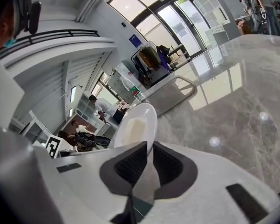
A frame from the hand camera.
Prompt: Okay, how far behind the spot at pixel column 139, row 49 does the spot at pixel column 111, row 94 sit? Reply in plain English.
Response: Estimated 2.2 metres.

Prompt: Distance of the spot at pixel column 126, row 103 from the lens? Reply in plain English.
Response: Maybe 3.8 metres.

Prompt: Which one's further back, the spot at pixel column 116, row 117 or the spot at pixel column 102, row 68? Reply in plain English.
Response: It would be the spot at pixel column 102, row 68.

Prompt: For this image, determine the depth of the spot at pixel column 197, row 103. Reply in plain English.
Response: About 0.2 metres.

